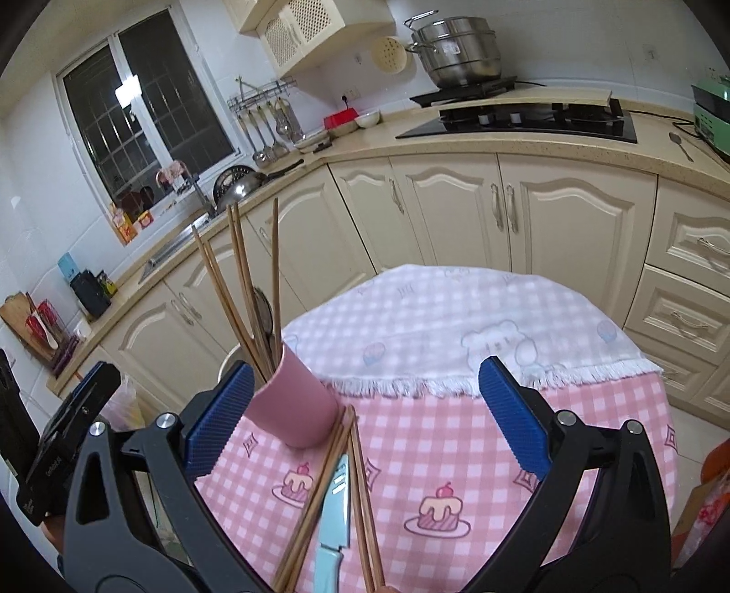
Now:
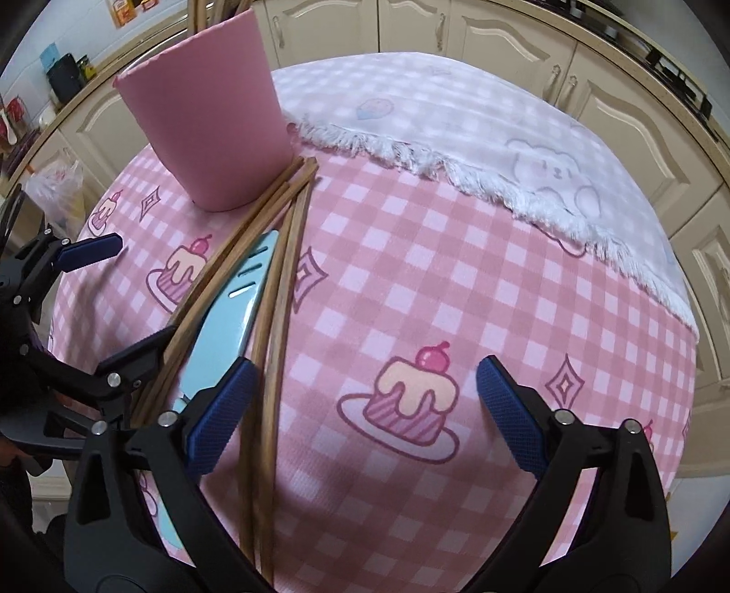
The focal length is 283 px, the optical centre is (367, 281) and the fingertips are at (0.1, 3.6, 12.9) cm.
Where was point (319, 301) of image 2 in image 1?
[381, 483]
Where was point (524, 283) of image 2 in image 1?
[486, 435]
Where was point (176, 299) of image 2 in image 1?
[300, 499]
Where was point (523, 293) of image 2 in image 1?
[486, 441]
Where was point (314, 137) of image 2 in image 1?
[346, 391]
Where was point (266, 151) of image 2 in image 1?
[323, 410]
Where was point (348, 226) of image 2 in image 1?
[383, 442]
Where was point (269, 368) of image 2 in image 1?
[365, 520]
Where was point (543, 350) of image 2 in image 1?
[506, 465]
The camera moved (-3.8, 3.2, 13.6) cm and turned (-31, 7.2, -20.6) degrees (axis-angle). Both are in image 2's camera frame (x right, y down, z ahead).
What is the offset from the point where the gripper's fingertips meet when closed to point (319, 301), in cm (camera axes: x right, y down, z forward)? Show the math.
In image 1: (381, 483)
Lens distortion: too large to triangulate
Depth by eye ~ 13.3 cm
Right of the camera = (x - centre x) * depth / focal length = (319 - 367) * 13.3 / 283 = -2.3 cm
Down from the camera = (y - centre y) * depth / focal length = (301 - 281) * 13.3 / 283 = 0.9 cm
From the fingertips = (right, down, depth) - fingertips = (-2.3, 0.9, 13.3) - (0.1, 3.6, 12.9) = (-2.4, -2.7, 0.4) cm
If I closed now, would that point be between the fingertips? no
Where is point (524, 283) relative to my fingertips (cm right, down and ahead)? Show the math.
In image 1: (486, 435)
Lens distortion: noticeable, but triangulation still works here
Without the rotation = (486, 435) rotated by (31, -7.2, 20.6) degrees = (407, 289)
Shift in x = 407 - 524 = -117 px
Pixels from centre = 407 - 367 = 40 px
Depth = (focal length * move right - pixels from centre * move ahead) / shift = (283 * (-3.8) - 40 * 13.6) / (-117) = (-1075.4 - 544) / (-117) = -1619.4 / (-117) = 13.8 cm
Right of the camera ~ 8.6 cm
Down from the camera ~ 0.2 cm
From the fingertips = (right, down, depth) - fingertips = (8.6, 0.2, 13.8) - (0.1, 3.6, 12.9) = (8.5, -3.4, 0.9) cm
If I closed now, would that point be between the fingertips? no
